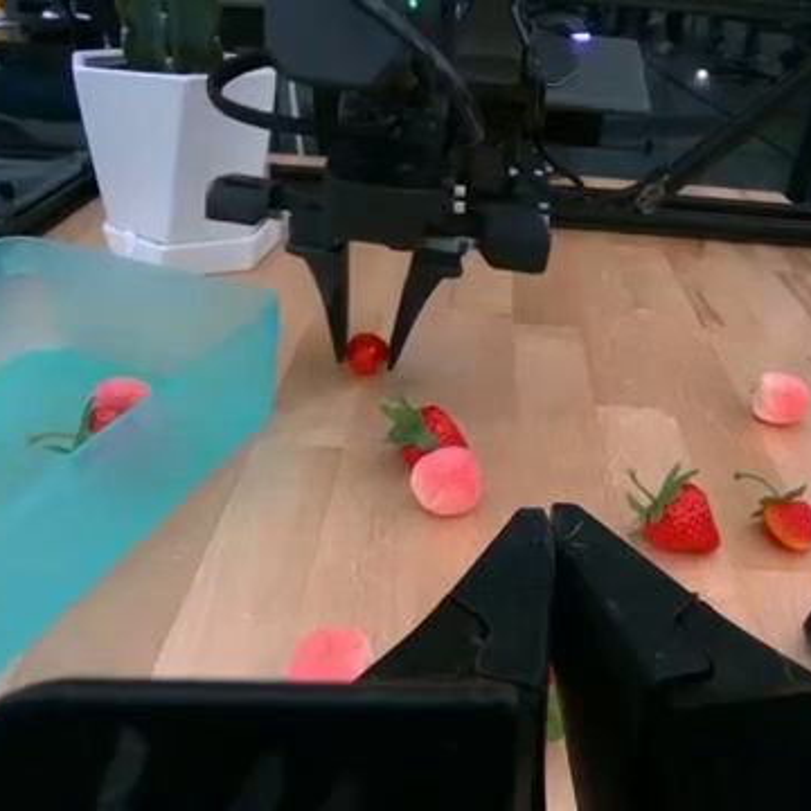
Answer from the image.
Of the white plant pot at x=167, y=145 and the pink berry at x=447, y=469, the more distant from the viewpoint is the white plant pot.
